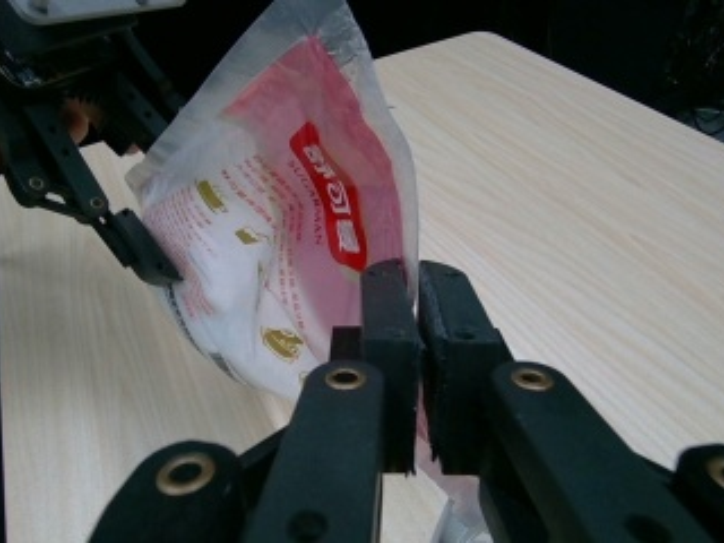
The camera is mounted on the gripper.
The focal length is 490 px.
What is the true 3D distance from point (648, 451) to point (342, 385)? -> Around 25.3 centimeters.
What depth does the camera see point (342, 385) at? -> I'd say 7.0 centimeters.
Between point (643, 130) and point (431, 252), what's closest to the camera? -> Pretty sure it's point (431, 252).
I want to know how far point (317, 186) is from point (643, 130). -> My estimate is 44.1 centimeters.
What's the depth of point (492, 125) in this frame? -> Point (492, 125) sits about 48.1 centimeters away.
